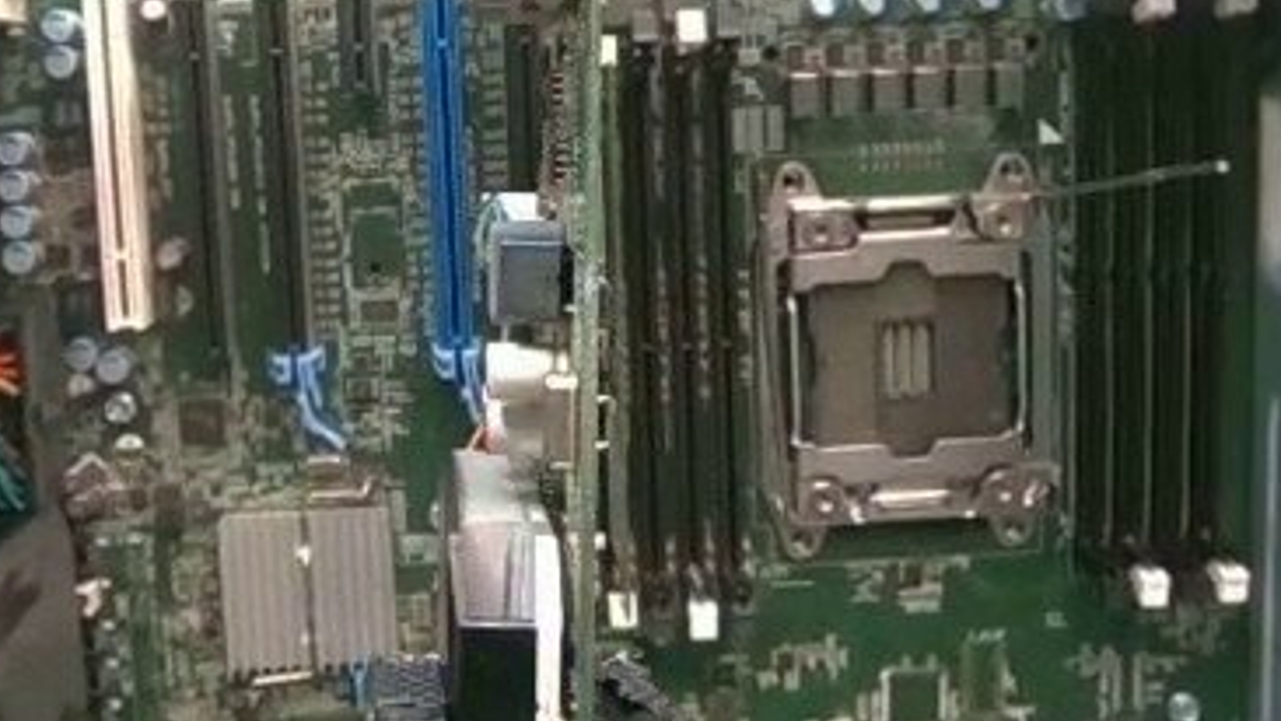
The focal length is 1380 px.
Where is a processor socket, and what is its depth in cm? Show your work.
Location: (890, 383)
Endpoints: (896, 202), (912, 520)
Size in pixels = √((912 − 896)² + (520 − 202)²) = 318 px
Physical size ≈ 8.2 cm
Depth = focal length × physical size / size in pixels = 1380 × 8.2 / 318 = 35.6 cm
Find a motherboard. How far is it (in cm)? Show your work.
Location: (915, 40)
Endpoints: (9, 282), (1248, 267)
Size in pixels = √((1248 − 9)² + (282 − 267)²) = 1239 px
Physical size ≈ 31.8 cm
Depth = focal length × physical size / size in pixels = 1380 × 31.8 / 1239 = 35.4 cm
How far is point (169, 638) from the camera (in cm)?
36.3
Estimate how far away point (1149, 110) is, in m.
0.348
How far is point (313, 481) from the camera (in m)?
0.358
